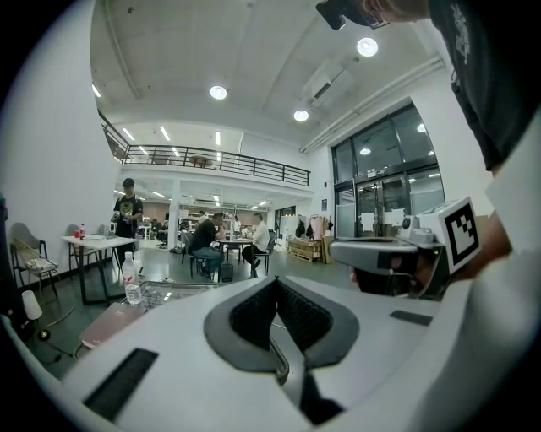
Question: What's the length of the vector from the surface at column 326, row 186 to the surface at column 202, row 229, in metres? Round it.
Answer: 4.44m

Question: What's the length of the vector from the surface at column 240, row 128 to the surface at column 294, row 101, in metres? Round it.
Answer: 2.36m

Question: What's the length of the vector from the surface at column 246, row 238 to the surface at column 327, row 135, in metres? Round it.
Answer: 4.92m

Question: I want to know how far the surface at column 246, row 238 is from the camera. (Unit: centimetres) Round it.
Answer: 250cm

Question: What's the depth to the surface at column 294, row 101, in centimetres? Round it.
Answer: 384cm

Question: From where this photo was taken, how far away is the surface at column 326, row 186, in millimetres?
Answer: 4676mm

